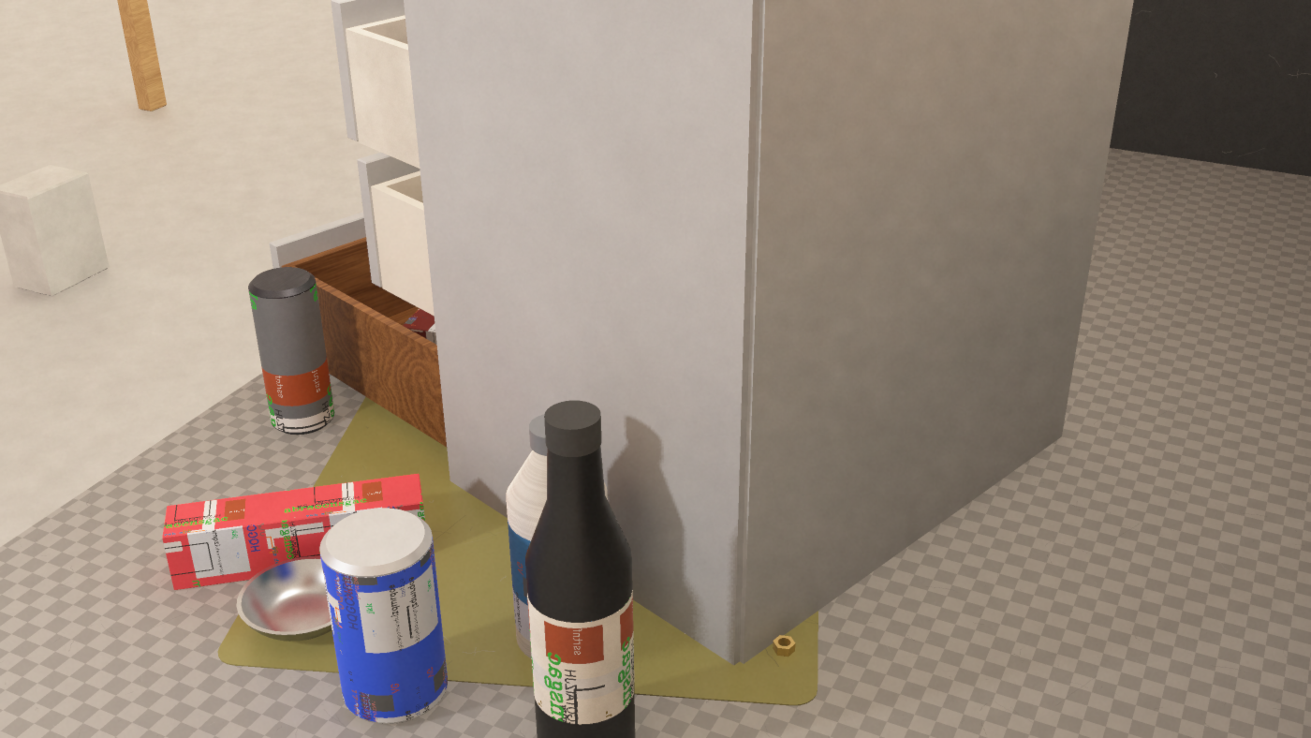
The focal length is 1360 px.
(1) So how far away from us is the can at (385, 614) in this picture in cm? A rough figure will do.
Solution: approx. 79 centimetres
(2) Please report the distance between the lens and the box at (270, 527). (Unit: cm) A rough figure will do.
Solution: approx. 95 centimetres
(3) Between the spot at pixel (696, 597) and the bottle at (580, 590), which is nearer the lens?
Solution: the bottle at (580, 590)
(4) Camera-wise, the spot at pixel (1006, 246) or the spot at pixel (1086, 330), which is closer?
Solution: the spot at pixel (1006, 246)
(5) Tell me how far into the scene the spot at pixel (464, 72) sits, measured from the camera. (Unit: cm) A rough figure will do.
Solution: approx. 87 centimetres
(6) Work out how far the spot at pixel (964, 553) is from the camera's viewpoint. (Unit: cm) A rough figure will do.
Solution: approx. 99 centimetres
